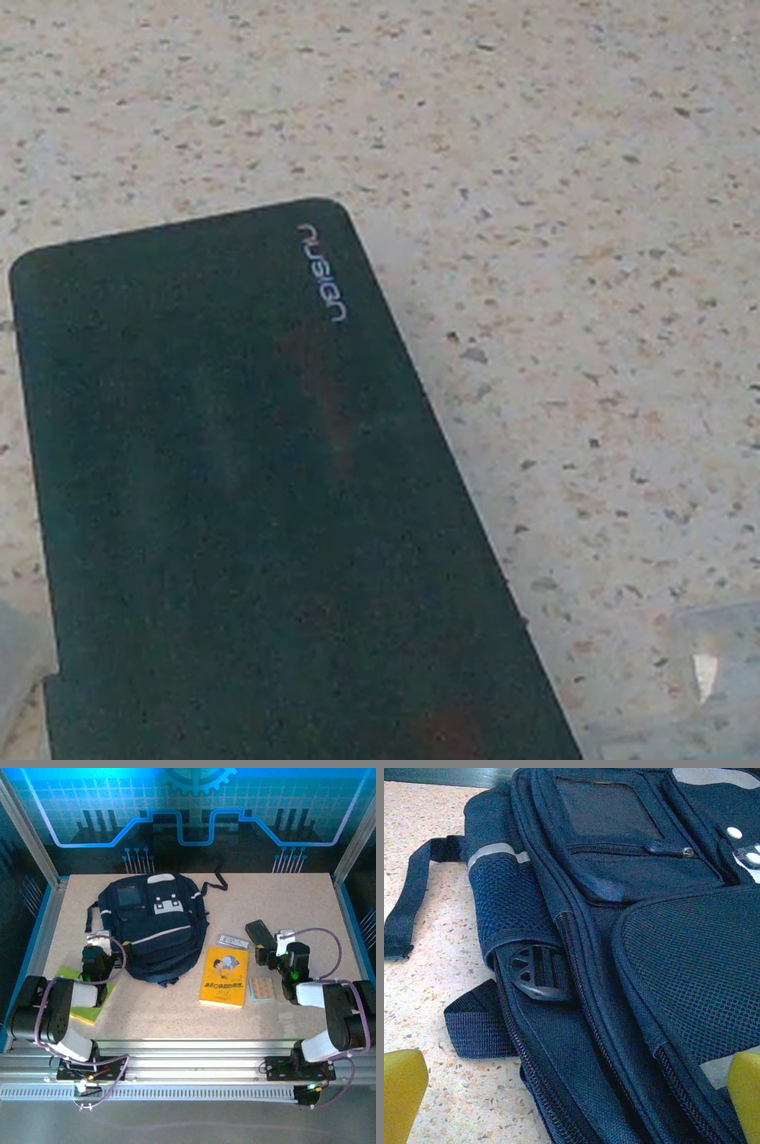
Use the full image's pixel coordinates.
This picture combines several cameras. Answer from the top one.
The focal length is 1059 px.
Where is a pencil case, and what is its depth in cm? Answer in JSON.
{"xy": [333, 707], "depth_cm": 15.4}
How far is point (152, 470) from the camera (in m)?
0.18
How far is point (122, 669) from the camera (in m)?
0.15
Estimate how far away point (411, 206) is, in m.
0.25
